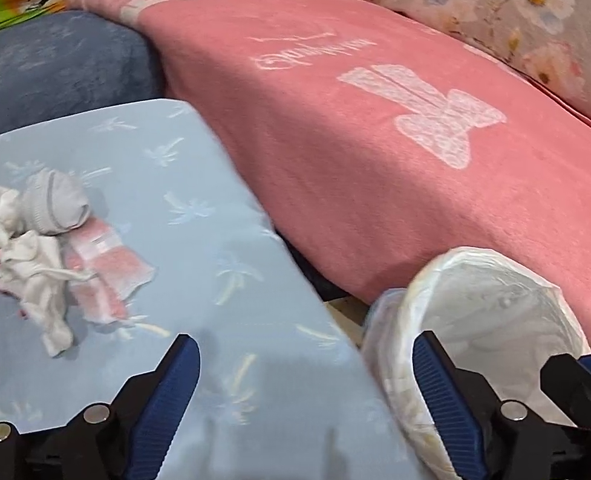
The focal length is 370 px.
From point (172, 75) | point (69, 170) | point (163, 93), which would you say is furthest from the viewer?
point (163, 93)

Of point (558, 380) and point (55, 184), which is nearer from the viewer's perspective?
point (558, 380)

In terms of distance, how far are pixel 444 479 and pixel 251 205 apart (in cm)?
28.7

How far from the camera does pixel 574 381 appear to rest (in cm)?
10.9

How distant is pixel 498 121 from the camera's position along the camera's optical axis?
0.521 meters

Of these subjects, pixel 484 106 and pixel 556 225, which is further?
pixel 484 106

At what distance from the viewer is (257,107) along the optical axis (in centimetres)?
49.1

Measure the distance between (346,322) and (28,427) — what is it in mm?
465

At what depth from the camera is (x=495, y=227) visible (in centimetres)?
35.9

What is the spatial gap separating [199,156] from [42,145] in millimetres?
194

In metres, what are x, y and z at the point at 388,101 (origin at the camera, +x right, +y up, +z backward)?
(0.119, 0.180, -0.451)

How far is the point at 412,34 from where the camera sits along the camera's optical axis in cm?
73.3

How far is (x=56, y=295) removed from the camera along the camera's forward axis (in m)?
0.220

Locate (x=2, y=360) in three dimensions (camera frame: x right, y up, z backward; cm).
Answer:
(-21.6, -8.7, -20.1)

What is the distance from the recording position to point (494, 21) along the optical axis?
28.76 inches

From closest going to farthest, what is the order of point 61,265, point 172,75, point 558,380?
point 558,380 < point 61,265 < point 172,75

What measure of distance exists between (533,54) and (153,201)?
3.050ft

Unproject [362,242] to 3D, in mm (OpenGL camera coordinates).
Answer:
(85, -3, -472)

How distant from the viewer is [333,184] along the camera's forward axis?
468 millimetres

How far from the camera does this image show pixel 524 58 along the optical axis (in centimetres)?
73.8

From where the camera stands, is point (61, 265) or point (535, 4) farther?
point (535, 4)

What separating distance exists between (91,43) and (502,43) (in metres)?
0.953

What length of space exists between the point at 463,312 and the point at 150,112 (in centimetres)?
44.8
